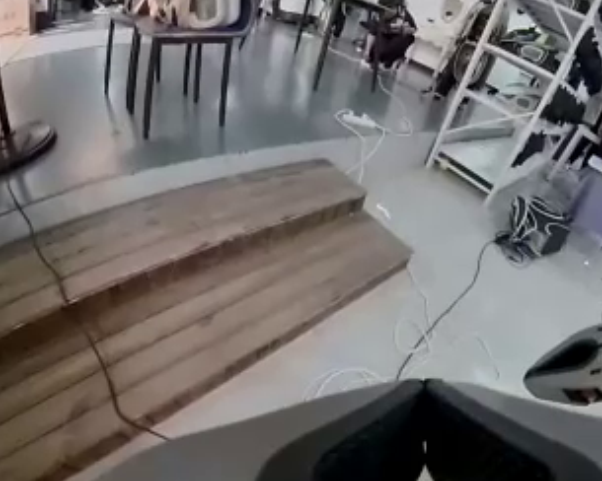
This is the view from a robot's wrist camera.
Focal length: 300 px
Query: In the actual world, pixel (597, 219) is how far from pixel (196, 288)? No need to be exact.
Result: About 222 cm.
Query: Pixel (162, 109): less than 200 cm from camera?
Result: yes
Query: Are the camera and pixel (500, 353) separated by more than 230 cm?
Result: no
Query: Pixel (449, 188): less than 400 cm from camera?
Result: yes
Query: How far from the camera would you say pixel (447, 351) is? No need to be exact.
Result: Around 100 cm.
Query: Tell me how far into the scene pixel (535, 349) sits, measured from the camera. No need to be exact.
Result: About 99 cm.
Query: What depth does the camera see pixel (196, 288) at? No need to be exact.
Result: The camera is 101 cm from pixel (196, 288).
Query: What's the camera depth reading for pixel (597, 219)? No need to be exact.
Result: The depth is 127 cm.
